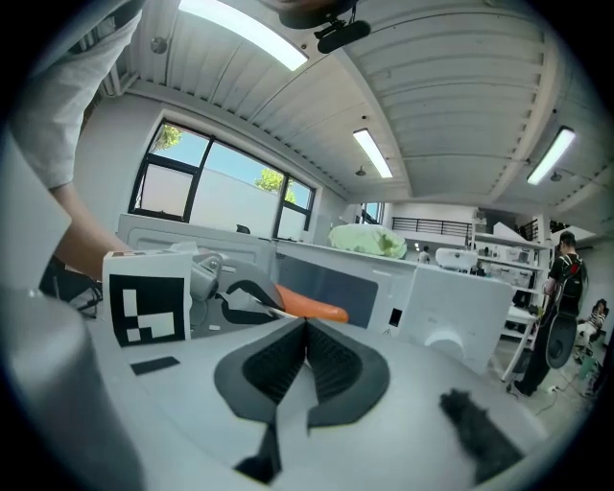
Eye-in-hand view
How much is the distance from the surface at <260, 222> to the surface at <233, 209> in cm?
55 centimetres.

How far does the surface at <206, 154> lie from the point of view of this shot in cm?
179 centimetres.

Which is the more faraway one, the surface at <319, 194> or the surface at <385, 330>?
The surface at <319, 194>.

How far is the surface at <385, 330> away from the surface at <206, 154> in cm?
281 centimetres.

